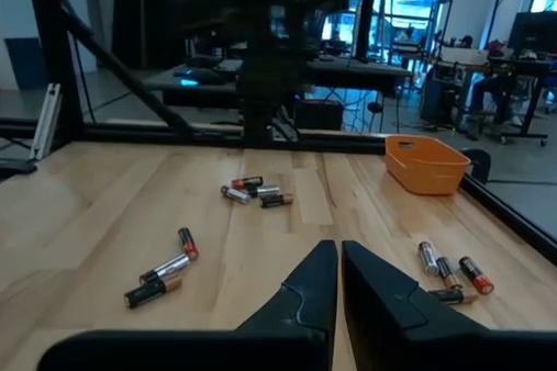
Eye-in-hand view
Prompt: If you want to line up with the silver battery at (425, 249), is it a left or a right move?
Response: right

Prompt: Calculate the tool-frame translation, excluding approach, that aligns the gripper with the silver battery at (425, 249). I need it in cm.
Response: 13.1cm right, then 14.5cm down

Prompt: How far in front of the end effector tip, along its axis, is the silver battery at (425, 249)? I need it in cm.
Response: approximately 26.3cm

